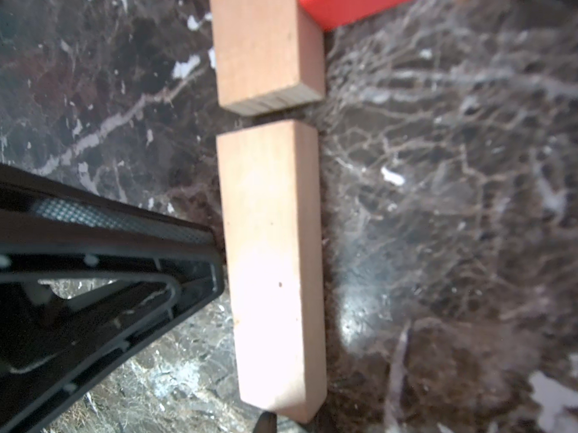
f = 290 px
> width of the plain tan block near [268, 157]? [centimetres]
2.7
> Before I go further, how long is the plain tan block near [268, 157]? [centimetres]
7.4
> What is the depth value of the red block near [335, 8]? [centimetres]
6.4
> How far do you reckon the red block near [335, 8] is from the plain tan block near [268, 157]? [centimetres]
3.3
